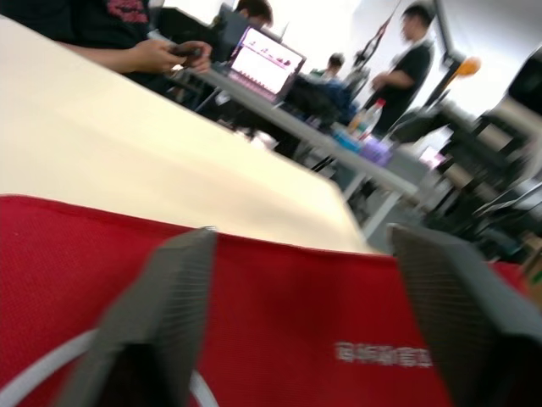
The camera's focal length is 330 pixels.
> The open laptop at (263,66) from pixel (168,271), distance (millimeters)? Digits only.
1321
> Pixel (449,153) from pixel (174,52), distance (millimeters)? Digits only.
850
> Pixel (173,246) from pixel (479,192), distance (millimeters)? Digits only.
246
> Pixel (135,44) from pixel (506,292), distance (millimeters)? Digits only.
1061
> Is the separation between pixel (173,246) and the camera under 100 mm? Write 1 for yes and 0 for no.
1
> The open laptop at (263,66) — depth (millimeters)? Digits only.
1277
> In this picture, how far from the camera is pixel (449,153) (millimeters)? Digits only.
260
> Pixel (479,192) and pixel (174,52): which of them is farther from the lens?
pixel (174,52)
